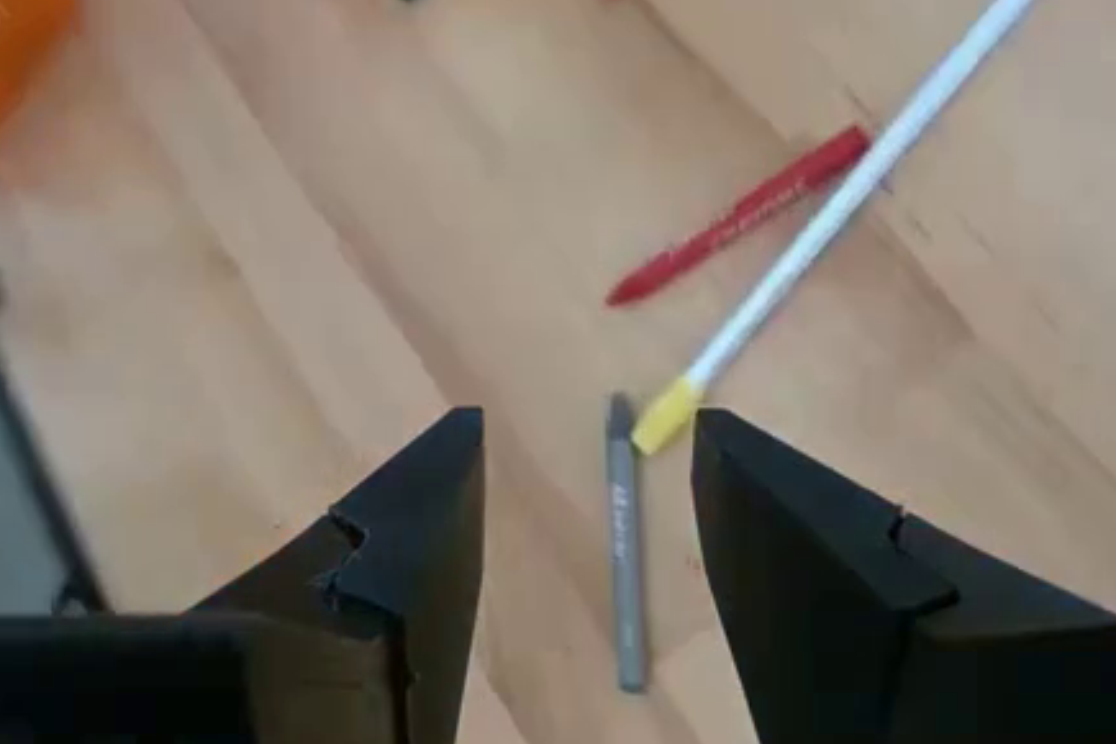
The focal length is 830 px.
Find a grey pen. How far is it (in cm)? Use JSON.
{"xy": [622, 550], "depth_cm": 25.3}
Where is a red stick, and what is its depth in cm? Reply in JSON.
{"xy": [740, 216], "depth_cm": 24.2}
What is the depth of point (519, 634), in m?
0.271
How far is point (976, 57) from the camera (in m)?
0.215
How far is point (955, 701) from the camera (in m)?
0.054
